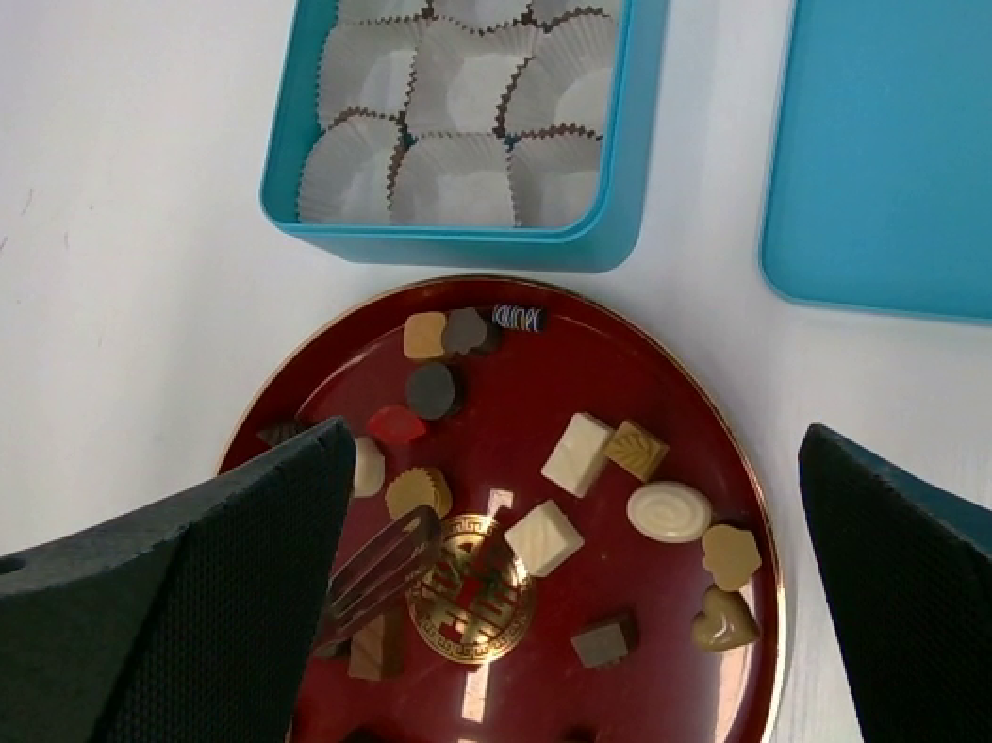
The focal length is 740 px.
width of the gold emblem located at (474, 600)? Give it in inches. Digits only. 2.2
